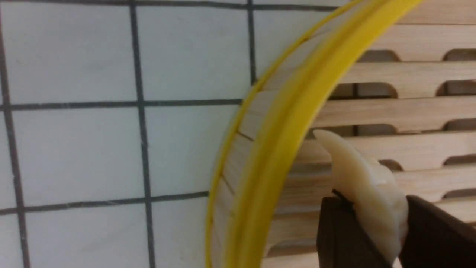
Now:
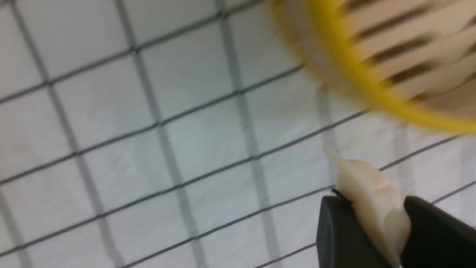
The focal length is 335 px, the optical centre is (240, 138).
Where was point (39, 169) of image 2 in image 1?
out of view
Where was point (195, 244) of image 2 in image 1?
out of view
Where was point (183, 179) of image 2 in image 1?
out of view
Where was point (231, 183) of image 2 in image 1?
out of view
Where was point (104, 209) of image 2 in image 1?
out of view
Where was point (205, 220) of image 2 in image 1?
out of view
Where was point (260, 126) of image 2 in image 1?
out of view
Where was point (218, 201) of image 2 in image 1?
out of view
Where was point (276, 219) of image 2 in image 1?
out of view
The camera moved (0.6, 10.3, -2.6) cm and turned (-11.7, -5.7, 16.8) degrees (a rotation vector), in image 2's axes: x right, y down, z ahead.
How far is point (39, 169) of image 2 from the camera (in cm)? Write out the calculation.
In image 1: out of view, so can't triangulate
Depth by eye ≈ 19.3 cm
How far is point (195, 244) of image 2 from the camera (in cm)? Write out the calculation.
In image 1: out of view, so can't triangulate
Depth by eye ≈ 22.0 cm
